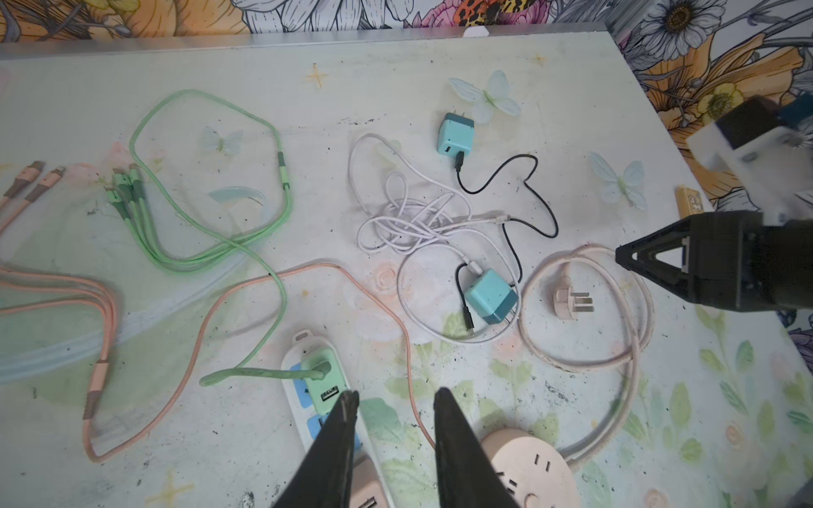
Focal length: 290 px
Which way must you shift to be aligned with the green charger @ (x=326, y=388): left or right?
It's left for the green charger @ (x=326, y=388).
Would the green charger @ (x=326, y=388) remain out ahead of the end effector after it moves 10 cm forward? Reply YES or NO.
NO
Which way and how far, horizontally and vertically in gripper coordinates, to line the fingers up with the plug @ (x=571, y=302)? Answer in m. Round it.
The in-plane displacement from the gripper axis to the plug @ (x=571, y=302) amounts to 0.21 m to the right and 0.12 m down.
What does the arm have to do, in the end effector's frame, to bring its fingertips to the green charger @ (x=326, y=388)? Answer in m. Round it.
Move 0.05 m to the left, 0.09 m down and 0.08 m forward.
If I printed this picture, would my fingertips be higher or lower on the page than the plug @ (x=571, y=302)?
In the picture, the fingertips appear lower than the plug @ (x=571, y=302).
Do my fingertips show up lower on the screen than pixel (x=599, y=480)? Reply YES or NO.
NO.
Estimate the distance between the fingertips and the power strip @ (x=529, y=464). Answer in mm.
I'd put it at 257 mm.
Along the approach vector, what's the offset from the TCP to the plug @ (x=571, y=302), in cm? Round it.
20 cm from the fingertips.
